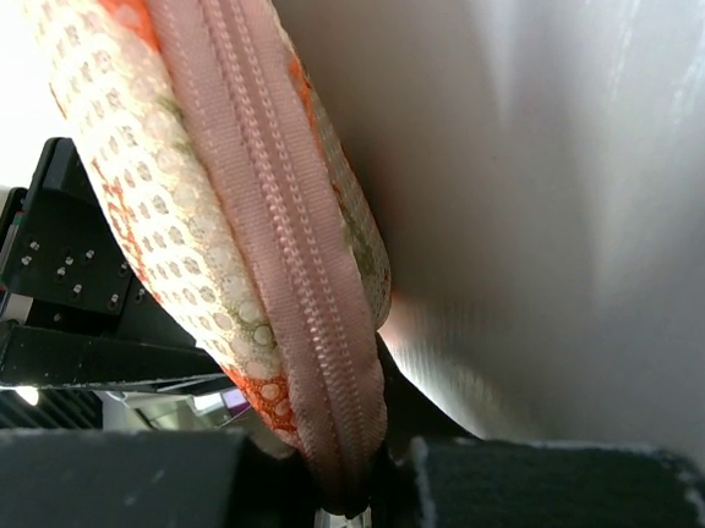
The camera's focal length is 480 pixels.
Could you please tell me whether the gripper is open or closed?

The gripper is closed on the patterned fabric item.

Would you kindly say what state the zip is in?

Zipped shut.

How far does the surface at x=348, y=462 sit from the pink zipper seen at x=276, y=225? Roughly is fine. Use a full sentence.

The actual distance between the pink zipper seen at x=276, y=225 and the surface at x=348, y=462 is close to 4cm.

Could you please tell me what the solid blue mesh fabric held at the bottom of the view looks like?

The mesh fabric isn't solid blue; it is cream with orange patterned areas.

